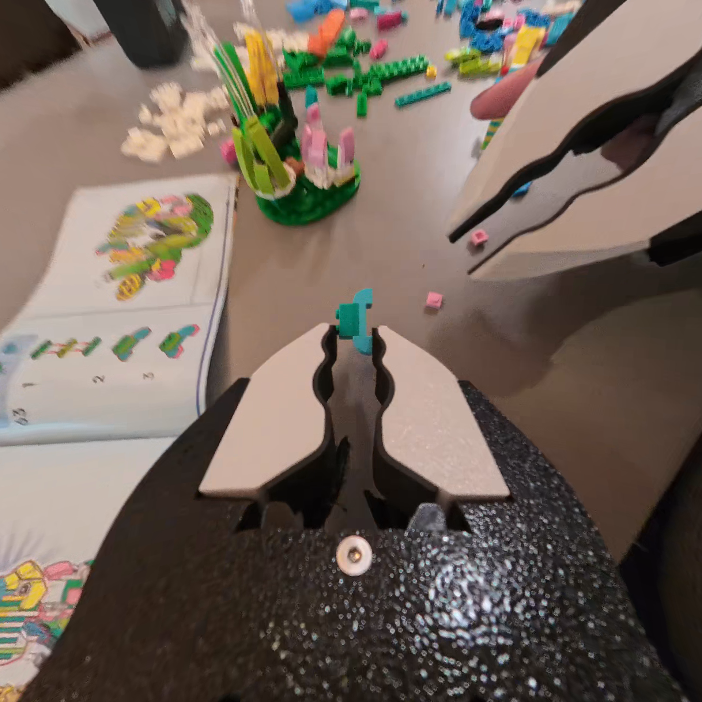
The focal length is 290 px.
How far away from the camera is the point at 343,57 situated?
0.258 m

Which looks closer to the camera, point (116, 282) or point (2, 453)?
point (2, 453)

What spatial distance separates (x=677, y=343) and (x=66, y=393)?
0.320m

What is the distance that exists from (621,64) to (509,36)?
0.246 m

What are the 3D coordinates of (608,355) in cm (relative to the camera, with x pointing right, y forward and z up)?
(13.7, 15.7, -0.3)

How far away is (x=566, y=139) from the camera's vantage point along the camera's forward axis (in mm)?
100

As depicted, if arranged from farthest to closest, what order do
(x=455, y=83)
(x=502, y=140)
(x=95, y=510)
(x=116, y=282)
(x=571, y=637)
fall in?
1. (x=455, y=83)
2. (x=116, y=282)
3. (x=95, y=510)
4. (x=502, y=140)
5. (x=571, y=637)

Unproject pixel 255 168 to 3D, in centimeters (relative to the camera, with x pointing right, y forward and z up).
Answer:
(-5.6, 17.1, 10.6)

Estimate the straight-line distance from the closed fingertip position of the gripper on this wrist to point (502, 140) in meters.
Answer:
0.094

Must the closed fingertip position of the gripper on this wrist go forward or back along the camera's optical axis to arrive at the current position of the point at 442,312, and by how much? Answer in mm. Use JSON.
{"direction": "forward", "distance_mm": 28}

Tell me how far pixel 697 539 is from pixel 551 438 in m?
0.084

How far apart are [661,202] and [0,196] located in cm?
40.2

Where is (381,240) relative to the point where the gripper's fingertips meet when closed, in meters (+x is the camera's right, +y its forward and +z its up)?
(0.020, 0.050, 0.063)

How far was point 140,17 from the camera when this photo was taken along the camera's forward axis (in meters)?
0.249

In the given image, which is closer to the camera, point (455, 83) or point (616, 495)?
point (616, 495)

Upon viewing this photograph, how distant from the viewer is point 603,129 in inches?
4.22

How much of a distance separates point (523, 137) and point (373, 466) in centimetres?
12.3

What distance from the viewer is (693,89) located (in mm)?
92

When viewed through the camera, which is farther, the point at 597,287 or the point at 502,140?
the point at 597,287

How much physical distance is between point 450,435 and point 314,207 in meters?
0.179

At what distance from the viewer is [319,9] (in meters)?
0.296

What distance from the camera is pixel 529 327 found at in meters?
0.165

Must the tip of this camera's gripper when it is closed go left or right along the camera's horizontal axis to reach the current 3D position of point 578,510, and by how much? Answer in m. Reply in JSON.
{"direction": "right", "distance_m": 0.046}

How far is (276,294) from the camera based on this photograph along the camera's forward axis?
7.21 inches

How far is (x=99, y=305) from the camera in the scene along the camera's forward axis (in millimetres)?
182

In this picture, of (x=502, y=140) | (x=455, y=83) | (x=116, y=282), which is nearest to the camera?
(x=502, y=140)

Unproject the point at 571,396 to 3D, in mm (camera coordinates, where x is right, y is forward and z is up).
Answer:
(113, 150, -23)
